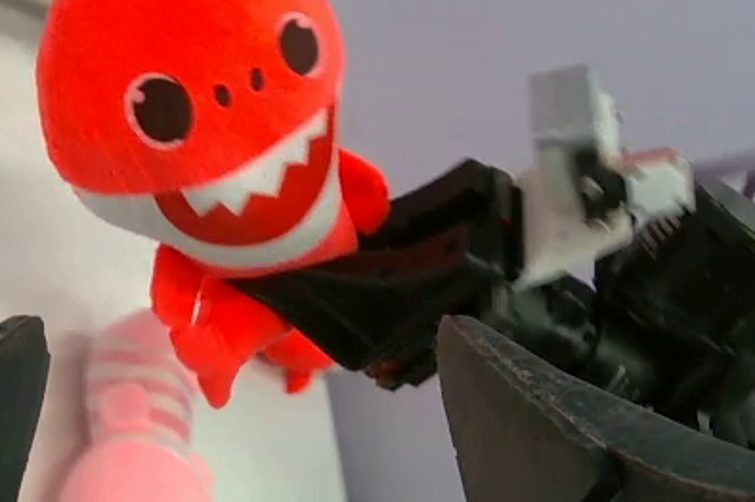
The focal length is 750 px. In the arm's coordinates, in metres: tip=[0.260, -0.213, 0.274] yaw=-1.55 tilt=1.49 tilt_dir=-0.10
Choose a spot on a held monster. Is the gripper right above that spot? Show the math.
Held monster: at (209, 115)
Spot straight below the gripper: left of the image
Gap right in the image ~ 0.035 m
Gap up in the image ~ 0.098 m
Image right, in the arm's axes = (cos(yaw), sin(yaw)) = (cos(-1.55), sin(-1.55)) = (0.021, -1.000)
Image up, in the arm's axes = (-sin(yaw), cos(yaw)) = (1.000, 0.021)
Move = gap right * image right + gap up * image up = 0.035 * (0.021, -1.000) + 0.098 * (1.000, 0.021) = (0.099, -0.033) m
New position = tip + move = (0.260, -0.213) + (0.099, -0.033) = (0.359, -0.246) m
Distance to move = sqrt(0.099**2 + (-0.033)**2) = 0.104 m
Lined up (within 0.02 m)? 0.104 >= 0.02, so no
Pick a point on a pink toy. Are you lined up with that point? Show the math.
Pink toy: at (132, 487)
Spot straight below the gripper: left of the image
Gap right in the image ~ 0.199 m
Gap up in the image ~ 0.032 m
Image right, in the arm's axes = (cos(yaw), sin(yaw)) = (cos(-1.55), sin(-1.55)) = (0.021, -1.000)
Image up, in the arm's axes = (-sin(yaw), cos(yaw)) = (1.000, 0.021)
Move = gap right * image right + gap up * image up = 0.199 * (0.021, -1.000) + 0.032 * (1.000, 0.021) = (0.036, -0.198) m
New position = tip + move = (0.260, -0.213) + (0.036, -0.198) = (0.296, -0.411) m
Distance to move = sqrt(0.036**2 + (-0.198)**2) = 0.201 m
Lined up (within 0.02 m)? 0.201 >= 0.02, so no
